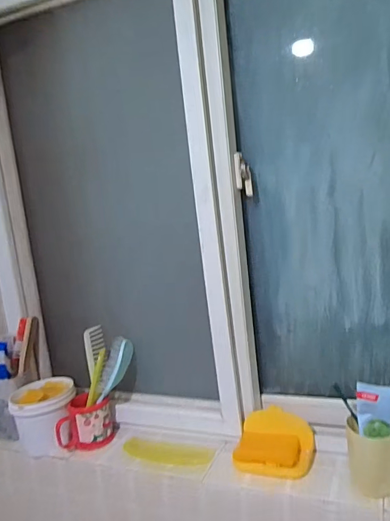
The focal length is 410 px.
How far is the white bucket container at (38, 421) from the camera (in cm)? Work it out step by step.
Opposite edges: (42, 379), (42, 456)
Real size ≈ 16.6 cm
Apparent size = 456 - 379 = 77 px
Depth = focal length · real size / apparent size = 410 · 16.6 / 77 = 88.4 cm
